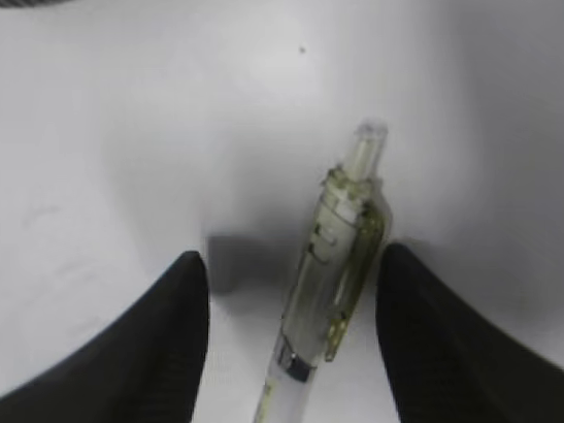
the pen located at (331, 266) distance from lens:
11.1 centimeters
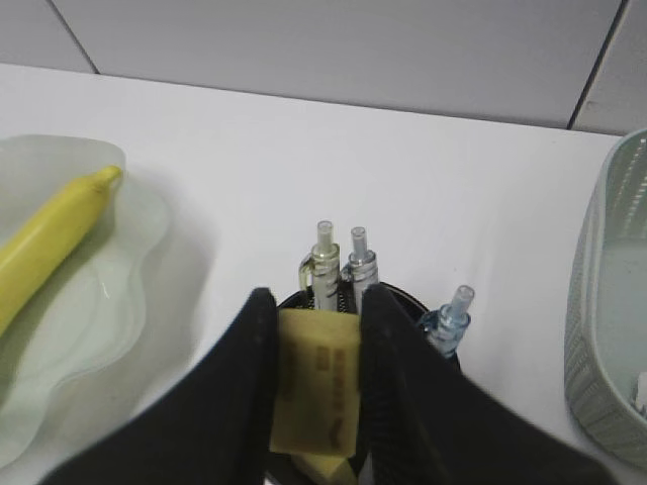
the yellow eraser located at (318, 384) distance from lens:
10.6 centimeters
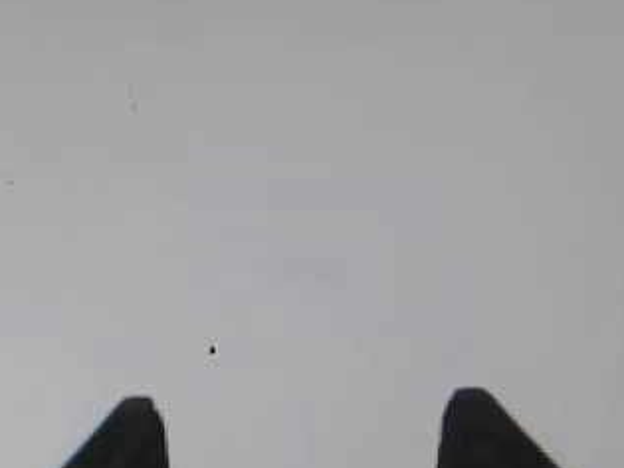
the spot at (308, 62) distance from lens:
43.7 centimeters
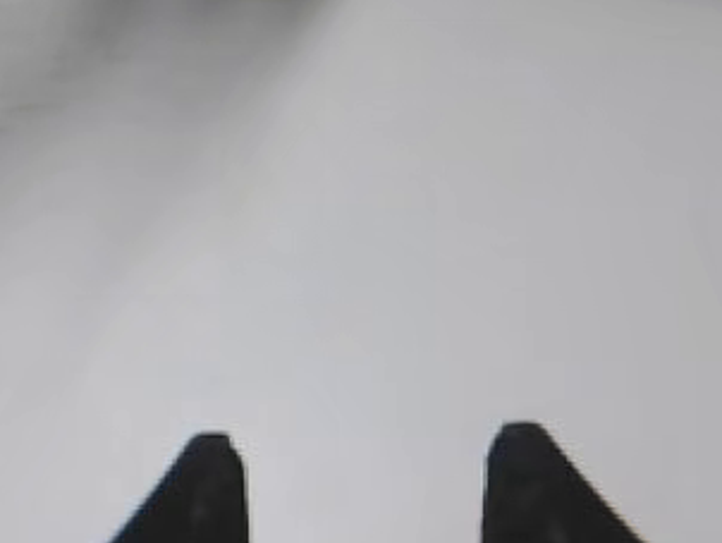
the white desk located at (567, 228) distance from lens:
41.2 centimeters
